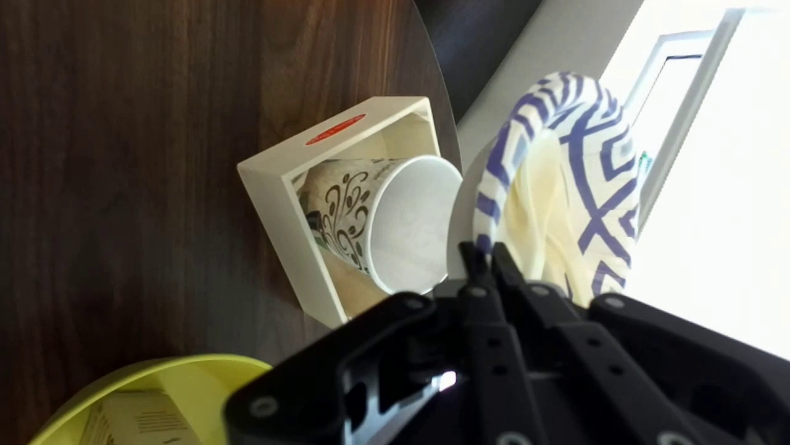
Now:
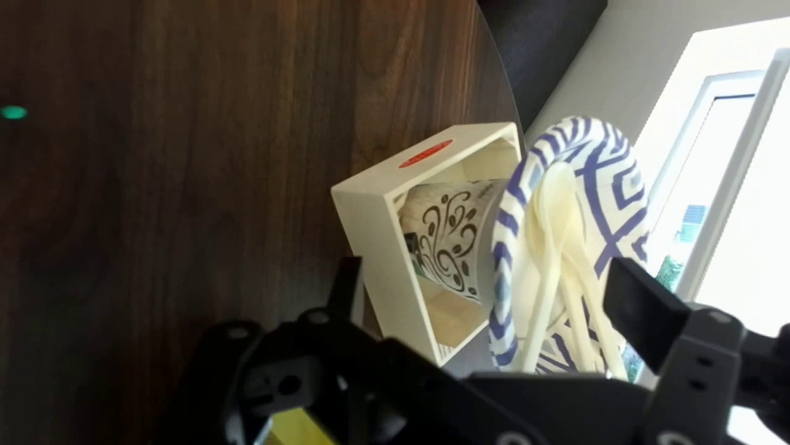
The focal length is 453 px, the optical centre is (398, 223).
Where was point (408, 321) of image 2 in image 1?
[321, 298]
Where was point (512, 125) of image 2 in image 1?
[425, 99]
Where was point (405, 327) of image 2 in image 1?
[320, 304]
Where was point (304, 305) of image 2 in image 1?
[214, 281]
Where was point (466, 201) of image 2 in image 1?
[363, 182]
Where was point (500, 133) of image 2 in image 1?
[412, 108]
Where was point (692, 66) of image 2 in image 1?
[647, 26]
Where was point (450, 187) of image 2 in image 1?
[353, 166]
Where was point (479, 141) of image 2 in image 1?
[390, 116]
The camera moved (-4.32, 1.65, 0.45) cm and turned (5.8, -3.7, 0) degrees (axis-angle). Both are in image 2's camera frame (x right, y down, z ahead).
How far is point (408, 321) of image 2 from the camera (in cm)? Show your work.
Match in image 1: (321, 298)
Lens distortion: small
Without the rotation = (321, 298) rotated by (-5.8, 3.7, 0) degrees = (349, 345)
Disparity in x = 349 - 408 = -59 px
Pixels from centre = 349 - 398 = -49 px
Depth = (focal length × move right - pixels from centre × move ahead) / disparity = (453 × (-4.32) - (-49) × 0.45) / (-59) = (-1956.96 - (-22.05)) / (-59) = -1934.91 / (-59) = 32.8 cm
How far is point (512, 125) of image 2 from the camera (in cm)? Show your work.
Match in image 1: (425, 99)
Lens distortion: small
Without the rotation = (425, 99) rotated by (-5.8, 3.7, 0) degrees = (454, 147)
Disparity in x = 454 - 512 = -58 px
Pixels from centre = 454 - 398 = 56 px
Depth = (focal length × move right - pixels from centre × move ahead) / disparity = (453 × (-4.32) - 56 × 0.45) / (-58) = (-1956.96 - 25.2) / (-58) = -1982.16 / (-58) = 34.2 cm
